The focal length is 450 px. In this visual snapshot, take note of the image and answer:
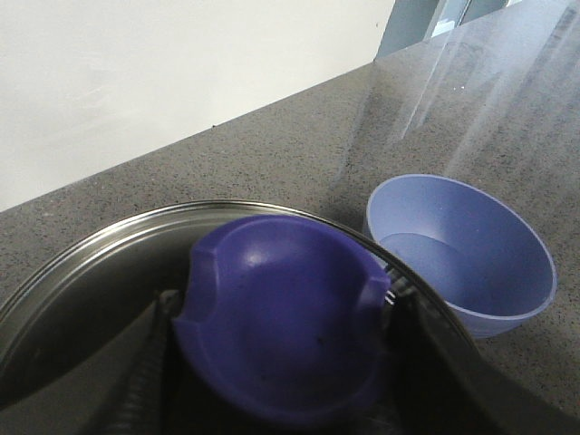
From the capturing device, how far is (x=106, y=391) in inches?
2.77

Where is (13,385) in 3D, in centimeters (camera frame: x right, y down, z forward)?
(-9.0, 6.1, 14.7)

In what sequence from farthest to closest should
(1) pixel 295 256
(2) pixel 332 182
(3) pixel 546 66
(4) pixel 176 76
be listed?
1. (3) pixel 546 66
2. (2) pixel 332 182
3. (4) pixel 176 76
4. (1) pixel 295 256

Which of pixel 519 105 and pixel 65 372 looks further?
pixel 519 105

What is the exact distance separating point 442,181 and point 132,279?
29.8cm

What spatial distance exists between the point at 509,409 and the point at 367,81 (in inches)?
24.91

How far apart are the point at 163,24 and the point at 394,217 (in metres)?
0.26

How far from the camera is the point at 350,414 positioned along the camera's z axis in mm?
98

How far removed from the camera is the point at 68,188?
38.4cm

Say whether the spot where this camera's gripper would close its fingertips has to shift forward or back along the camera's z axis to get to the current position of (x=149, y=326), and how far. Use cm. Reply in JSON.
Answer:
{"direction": "back", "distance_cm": 2.5}

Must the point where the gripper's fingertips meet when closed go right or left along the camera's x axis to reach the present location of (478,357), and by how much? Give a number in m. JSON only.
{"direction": "right", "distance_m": 0.036}

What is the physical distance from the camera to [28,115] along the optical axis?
32.3 centimetres

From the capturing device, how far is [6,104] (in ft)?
1.01

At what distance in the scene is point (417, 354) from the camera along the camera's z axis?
96 millimetres

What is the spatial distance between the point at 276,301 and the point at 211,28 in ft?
1.15

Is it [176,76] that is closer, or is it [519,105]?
[176,76]

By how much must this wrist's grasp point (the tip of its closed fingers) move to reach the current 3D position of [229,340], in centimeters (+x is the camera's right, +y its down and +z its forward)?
(-1.5, 0.2, -0.6)

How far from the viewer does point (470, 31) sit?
936mm

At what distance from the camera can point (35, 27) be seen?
29.4 centimetres

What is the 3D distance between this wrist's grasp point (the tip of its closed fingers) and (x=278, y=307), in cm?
0.8

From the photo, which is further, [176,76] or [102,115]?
[176,76]

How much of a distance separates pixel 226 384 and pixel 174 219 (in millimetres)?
109

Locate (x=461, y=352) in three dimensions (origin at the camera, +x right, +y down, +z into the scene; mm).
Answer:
(33, 29, 86)

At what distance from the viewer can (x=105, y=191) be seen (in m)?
0.39

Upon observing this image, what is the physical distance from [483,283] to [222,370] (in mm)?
348

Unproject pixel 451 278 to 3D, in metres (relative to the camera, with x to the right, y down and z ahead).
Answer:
(0.139, 0.068, 0.389)

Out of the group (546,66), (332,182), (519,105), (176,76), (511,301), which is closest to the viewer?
(511,301)
